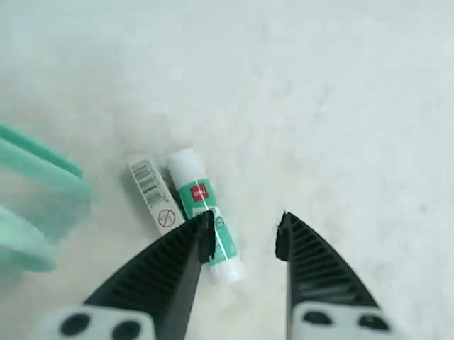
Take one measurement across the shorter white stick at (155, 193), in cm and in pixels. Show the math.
Real span: about 1.6 cm
Opposite edges: (144, 200), (167, 188)
Apparent span = sqrt((167 - 144)^2 + (200 - 188)^2) = 26 px
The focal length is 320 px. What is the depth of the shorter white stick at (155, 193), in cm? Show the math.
Depth = focal length * real span / apparent span = 320 * 1.6 / 26 = 19.7 cm
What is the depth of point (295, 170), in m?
0.205
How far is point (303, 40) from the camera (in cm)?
22.8
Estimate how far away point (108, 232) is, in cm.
19.9
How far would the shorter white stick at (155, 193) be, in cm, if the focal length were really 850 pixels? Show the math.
Depth = focal length * real span / apparent span = 850 * 1.6 / 26 = 52.3 cm
